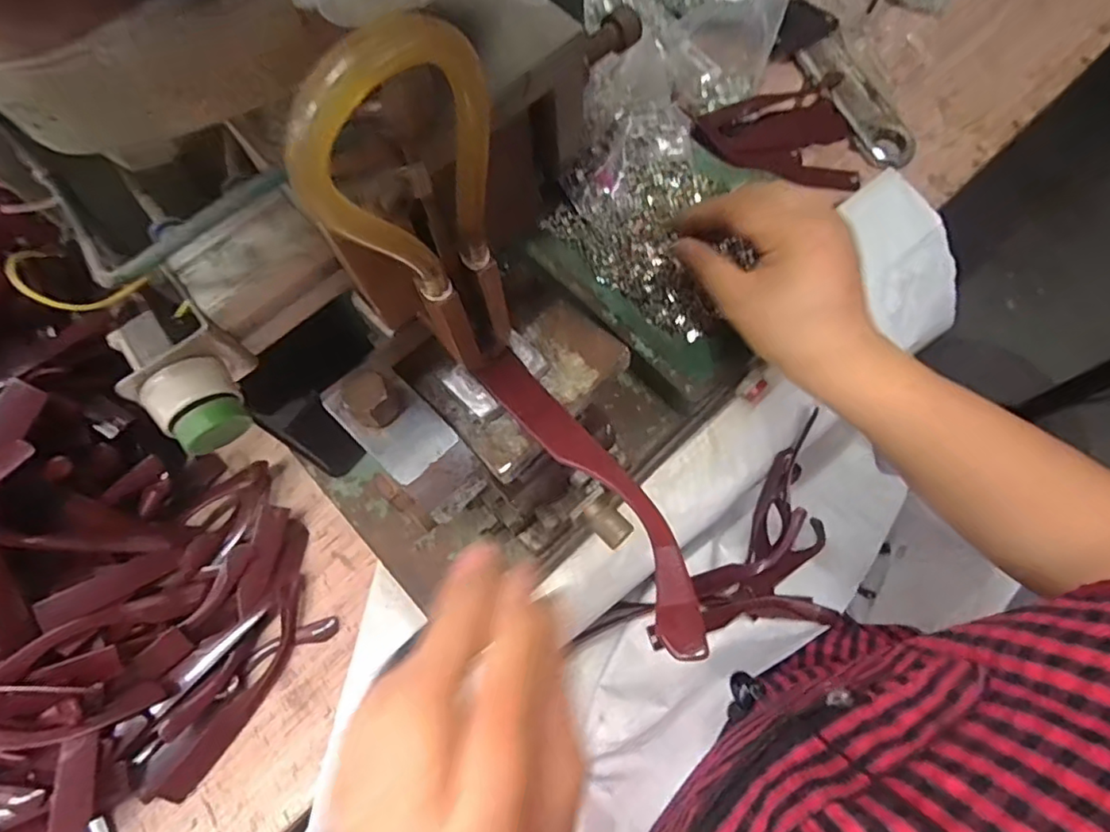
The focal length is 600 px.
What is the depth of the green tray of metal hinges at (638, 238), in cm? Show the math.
Edge pixels: (566, 175), (746, 371)
True size: about 17.8 cm
Apparent size = sqrt((746 - 566)^2 + (371 - 175)^2) = 266 px
Depth = focal length * true size / apparent size = 600 * 17.8 / 266 = 40.2 cm
